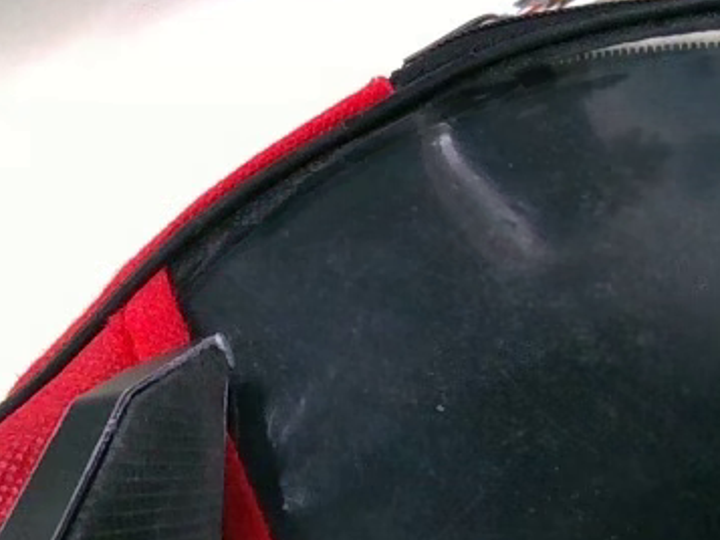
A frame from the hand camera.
Input: how far the spot at (670,85) from the spot at (37,234)
Give it in mm. Just the number.
Output: 111
Input: depth from camera for the spot at (329,299)
Give it in mm. Just the number.
Output: 108
Input: Which has the larger distance to the camera, the spot at (228,23) or the spot at (670,85)?
Output: spot at (228,23)
Input: Which is nearer to the camera, would you say: the spot at (37,234) or the spot at (327,321)?
Output: spot at (327,321)
Input: Can you tell if the spot at (446,498) is closer to the camera than the spot at (406,210)? Reply YES or NO.
Output: YES.
Input: What's the length of the vector from the spot at (406,210) to the spot at (446,498)? Give it in mm. Just the number.
Output: 41
